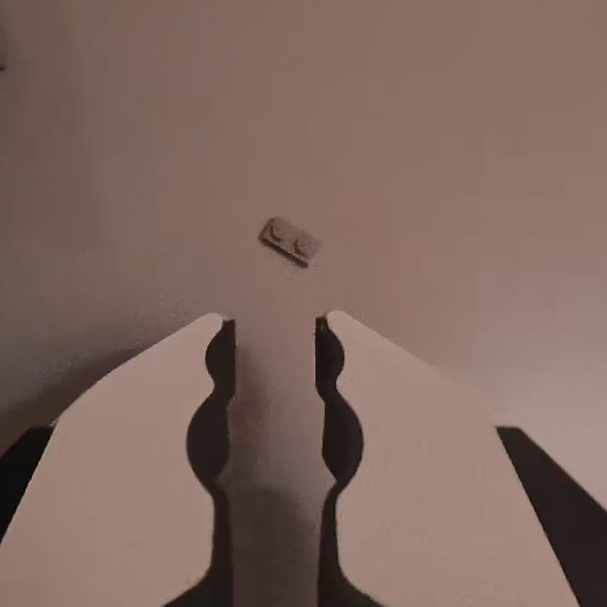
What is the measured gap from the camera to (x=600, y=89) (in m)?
0.211

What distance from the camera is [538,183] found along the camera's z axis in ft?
0.663

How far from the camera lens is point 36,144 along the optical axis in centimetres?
19.0

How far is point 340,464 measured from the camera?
0.101m

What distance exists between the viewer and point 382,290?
0.190m

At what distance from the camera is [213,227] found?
18.9cm

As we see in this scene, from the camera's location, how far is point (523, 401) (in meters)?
0.186

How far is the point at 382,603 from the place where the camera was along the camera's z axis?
66 mm
